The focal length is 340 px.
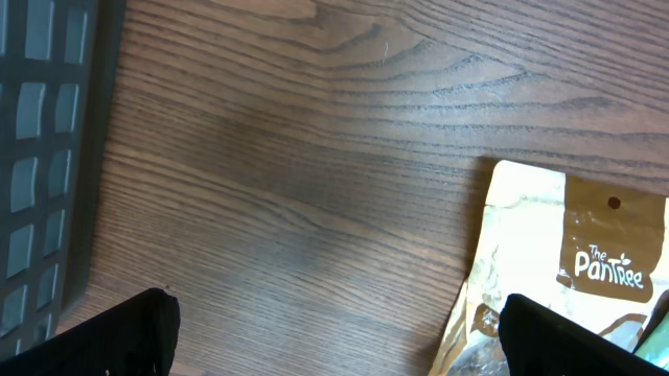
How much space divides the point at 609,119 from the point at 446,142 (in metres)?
0.101

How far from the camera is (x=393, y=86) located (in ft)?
0.699

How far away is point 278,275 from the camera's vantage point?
0.248 metres

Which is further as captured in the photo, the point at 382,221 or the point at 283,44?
the point at 382,221

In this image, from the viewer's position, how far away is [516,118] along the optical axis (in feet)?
0.697

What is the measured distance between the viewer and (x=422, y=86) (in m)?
0.212

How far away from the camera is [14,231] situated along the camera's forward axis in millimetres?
163

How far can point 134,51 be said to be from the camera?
0.715ft

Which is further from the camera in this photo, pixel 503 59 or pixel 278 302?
pixel 278 302

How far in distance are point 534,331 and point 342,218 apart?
0.530 ft

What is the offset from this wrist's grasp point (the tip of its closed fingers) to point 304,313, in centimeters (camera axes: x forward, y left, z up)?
(15.9, 2.3, -6.0)

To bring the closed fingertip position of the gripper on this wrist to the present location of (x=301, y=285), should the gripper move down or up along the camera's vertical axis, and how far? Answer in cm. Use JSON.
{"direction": "down", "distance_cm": 3.7}

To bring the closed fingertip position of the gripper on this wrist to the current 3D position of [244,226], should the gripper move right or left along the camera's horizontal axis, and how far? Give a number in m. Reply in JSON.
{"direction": "left", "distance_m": 0.065}

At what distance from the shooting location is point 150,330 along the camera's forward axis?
85mm

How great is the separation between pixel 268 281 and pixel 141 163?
122 mm

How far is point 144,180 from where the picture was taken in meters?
0.238

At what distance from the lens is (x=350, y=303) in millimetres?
250

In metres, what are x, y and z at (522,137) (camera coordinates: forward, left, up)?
(0.215, -0.118, 0.033)

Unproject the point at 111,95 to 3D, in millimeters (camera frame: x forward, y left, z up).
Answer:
(224, 150, 62)

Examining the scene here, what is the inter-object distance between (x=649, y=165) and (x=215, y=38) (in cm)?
28.7

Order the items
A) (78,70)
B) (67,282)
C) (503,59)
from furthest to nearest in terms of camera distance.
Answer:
1. (67,282)
2. (503,59)
3. (78,70)

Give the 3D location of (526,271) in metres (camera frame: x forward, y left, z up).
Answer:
(0.199, -0.112, -0.049)

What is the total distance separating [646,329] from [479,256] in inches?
4.99

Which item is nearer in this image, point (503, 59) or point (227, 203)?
point (503, 59)

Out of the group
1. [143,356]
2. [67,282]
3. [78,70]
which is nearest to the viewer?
[143,356]

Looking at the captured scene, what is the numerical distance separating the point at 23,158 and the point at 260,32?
0.140m

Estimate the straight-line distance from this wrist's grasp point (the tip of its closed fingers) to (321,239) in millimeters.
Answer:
145
